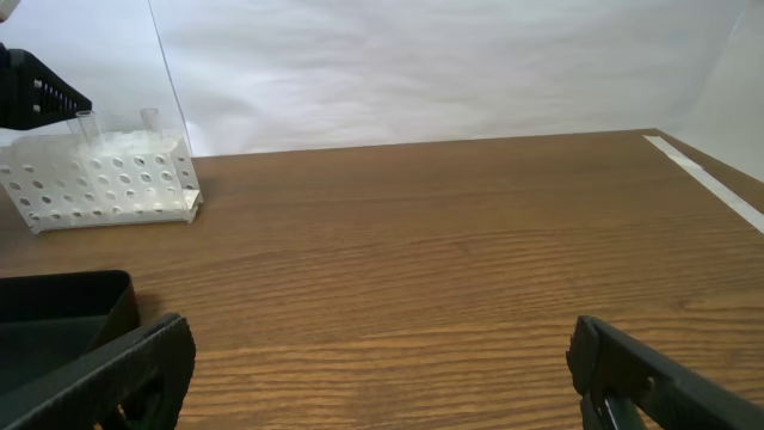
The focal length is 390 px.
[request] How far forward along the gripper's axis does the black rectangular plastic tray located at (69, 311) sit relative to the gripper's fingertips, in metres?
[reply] Approximately 0.143 metres.
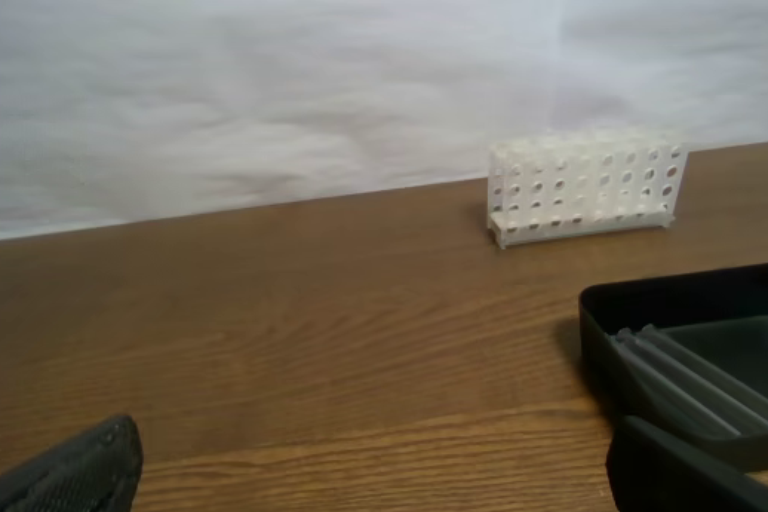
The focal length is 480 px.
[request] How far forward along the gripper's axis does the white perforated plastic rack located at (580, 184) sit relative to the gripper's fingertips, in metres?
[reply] Approximately 0.375 metres.
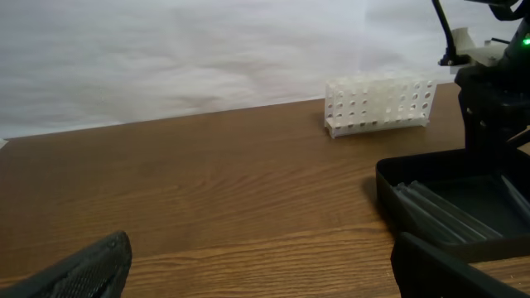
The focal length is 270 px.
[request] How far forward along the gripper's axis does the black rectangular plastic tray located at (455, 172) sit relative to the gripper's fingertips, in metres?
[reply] Approximately 0.236 metres.
